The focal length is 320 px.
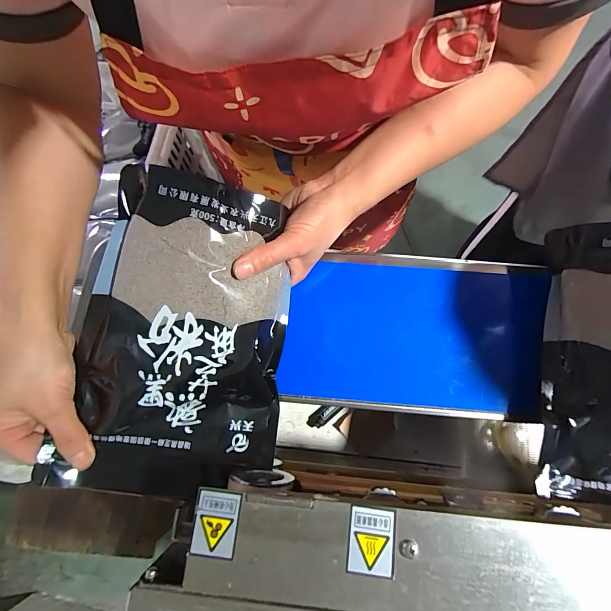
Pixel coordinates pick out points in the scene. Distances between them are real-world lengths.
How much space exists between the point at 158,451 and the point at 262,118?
0.265m

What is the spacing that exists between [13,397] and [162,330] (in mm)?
103

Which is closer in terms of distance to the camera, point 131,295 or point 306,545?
point 306,545

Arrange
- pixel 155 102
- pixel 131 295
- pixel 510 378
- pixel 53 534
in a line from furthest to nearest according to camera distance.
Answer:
pixel 53 534
pixel 510 378
pixel 131 295
pixel 155 102

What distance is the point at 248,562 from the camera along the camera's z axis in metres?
0.184

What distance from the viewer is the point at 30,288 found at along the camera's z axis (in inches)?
9.03

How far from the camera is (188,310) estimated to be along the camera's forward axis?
246 mm

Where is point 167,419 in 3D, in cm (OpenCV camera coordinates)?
(-11.5, 9.5, 26.9)

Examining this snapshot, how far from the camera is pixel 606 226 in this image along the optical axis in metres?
0.276

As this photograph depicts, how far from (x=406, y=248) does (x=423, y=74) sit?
1037 millimetres

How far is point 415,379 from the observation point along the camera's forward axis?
0.318 m

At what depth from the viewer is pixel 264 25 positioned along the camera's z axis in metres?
0.172

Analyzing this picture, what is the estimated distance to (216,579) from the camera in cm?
18.3

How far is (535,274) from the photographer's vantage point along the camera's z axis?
0.295m

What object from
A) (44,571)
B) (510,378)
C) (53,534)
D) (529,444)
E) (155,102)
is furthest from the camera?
(44,571)

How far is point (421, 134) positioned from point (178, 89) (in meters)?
0.196

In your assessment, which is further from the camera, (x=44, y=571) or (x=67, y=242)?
(x=44, y=571)

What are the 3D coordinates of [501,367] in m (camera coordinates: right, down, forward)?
(0.180, 0.057, 0.296)

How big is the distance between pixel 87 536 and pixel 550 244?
84.8 cm

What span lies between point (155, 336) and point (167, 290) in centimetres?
3.7

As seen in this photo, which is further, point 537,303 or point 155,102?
point 537,303

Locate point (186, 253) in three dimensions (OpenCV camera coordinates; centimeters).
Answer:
(-8.9, -3.9, 24.1)

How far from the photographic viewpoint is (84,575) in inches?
37.36
